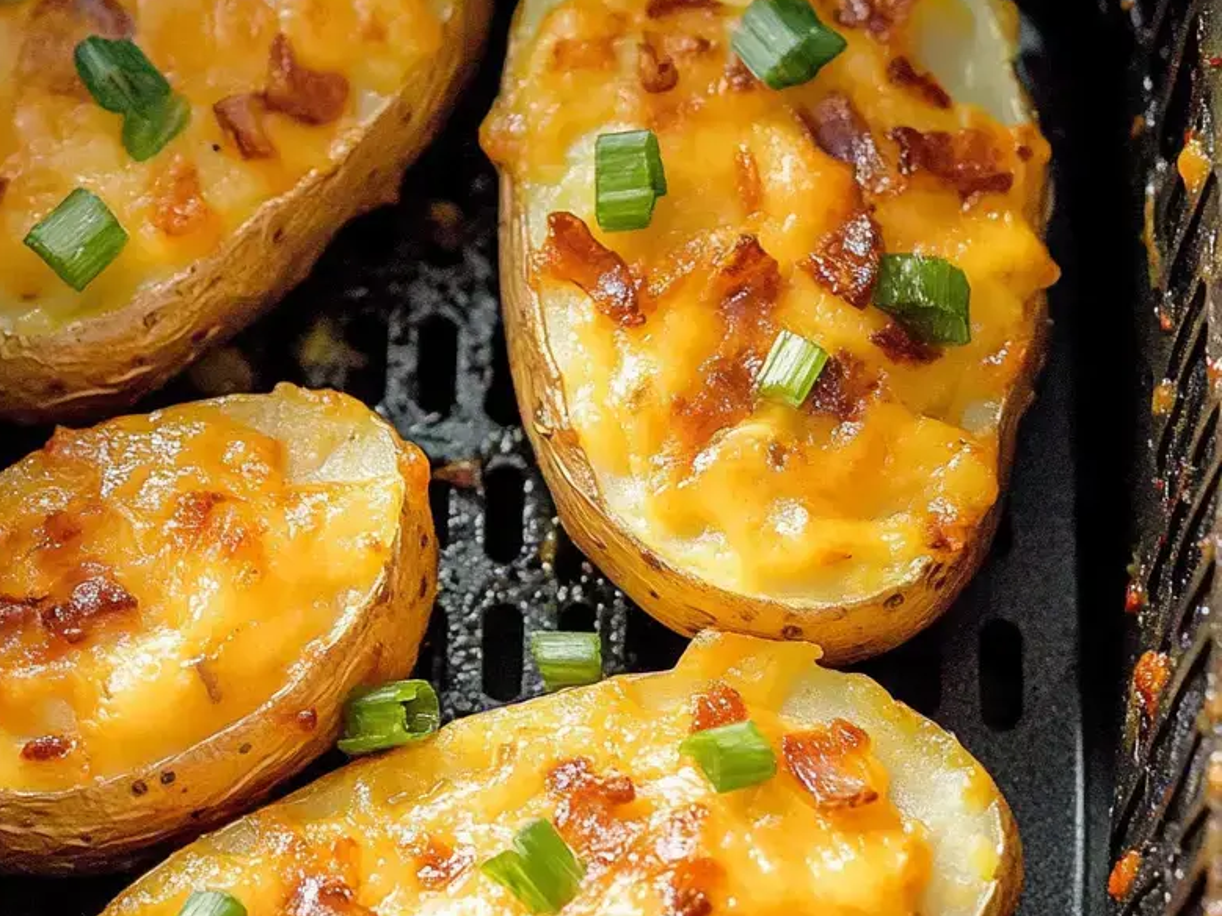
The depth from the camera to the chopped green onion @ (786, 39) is 376 mm.
